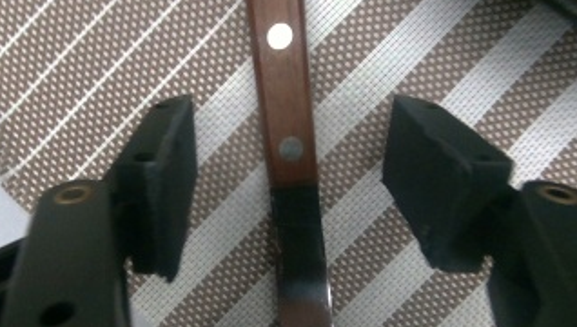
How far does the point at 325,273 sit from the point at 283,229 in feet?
0.050

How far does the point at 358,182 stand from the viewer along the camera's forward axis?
0.357 ft

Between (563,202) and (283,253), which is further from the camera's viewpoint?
(283,253)

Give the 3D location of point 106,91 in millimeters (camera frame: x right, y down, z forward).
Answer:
(-50, -20, 105)

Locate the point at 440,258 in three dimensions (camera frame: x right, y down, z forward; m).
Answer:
(0.029, 0.018, 0.077)

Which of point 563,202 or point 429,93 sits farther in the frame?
point 429,93

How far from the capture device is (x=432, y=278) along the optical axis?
0.366ft

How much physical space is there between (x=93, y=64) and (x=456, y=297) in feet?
0.391

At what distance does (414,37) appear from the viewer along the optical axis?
0.107 m

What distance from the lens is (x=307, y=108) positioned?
0.311ft

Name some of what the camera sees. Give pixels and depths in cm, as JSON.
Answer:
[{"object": "knife", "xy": [289, 140], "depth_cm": 9.4}, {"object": "striped placemat", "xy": [64, 55], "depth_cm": 10.4}]

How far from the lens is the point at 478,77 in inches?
4.27

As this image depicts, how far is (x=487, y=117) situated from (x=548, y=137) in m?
0.018

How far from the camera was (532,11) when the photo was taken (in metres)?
0.109

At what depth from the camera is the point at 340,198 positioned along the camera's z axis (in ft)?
0.357

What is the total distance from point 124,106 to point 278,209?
51 millimetres

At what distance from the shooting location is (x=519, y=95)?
0.359 feet
